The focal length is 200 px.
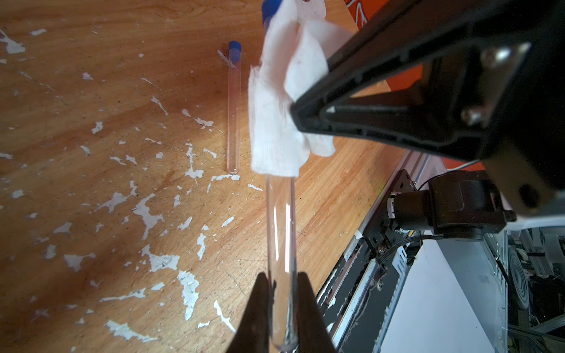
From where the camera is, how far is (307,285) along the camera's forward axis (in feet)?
0.275

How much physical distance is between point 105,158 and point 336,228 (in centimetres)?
27.6

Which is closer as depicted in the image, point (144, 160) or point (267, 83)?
point (267, 83)

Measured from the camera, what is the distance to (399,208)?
35.0 centimetres

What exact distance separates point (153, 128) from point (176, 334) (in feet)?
0.571

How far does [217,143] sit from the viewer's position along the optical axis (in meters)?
0.224

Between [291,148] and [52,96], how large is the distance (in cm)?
20.4

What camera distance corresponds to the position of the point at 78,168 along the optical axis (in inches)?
6.18

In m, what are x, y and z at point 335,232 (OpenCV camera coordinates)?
(0.074, 0.085, 0.291)

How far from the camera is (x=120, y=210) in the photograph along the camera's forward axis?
0.543ft

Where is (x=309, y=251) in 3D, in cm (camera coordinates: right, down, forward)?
(3.1, 9.9, 25.9)

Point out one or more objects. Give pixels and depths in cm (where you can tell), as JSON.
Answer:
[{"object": "held tube", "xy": [280, 233]}, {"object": "tissue", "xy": [275, 131], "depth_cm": 9.6}, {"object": "spare tube", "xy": [234, 112]}]

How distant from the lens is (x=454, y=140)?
0.266 ft

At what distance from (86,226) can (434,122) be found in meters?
0.238

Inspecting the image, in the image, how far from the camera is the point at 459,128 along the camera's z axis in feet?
0.260

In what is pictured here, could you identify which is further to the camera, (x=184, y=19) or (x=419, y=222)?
(x=419, y=222)

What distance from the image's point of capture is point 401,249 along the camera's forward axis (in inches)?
14.46

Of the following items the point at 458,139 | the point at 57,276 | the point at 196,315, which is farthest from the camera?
the point at 196,315
